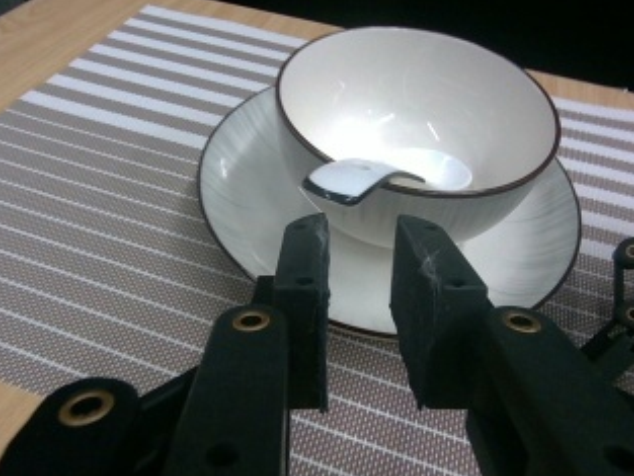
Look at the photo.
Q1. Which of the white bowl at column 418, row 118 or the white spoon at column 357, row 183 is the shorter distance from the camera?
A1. The white spoon

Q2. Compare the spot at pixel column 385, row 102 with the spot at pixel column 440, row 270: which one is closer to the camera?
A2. The spot at pixel column 440, row 270

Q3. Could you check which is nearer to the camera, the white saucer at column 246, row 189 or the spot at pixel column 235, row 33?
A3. The white saucer at column 246, row 189

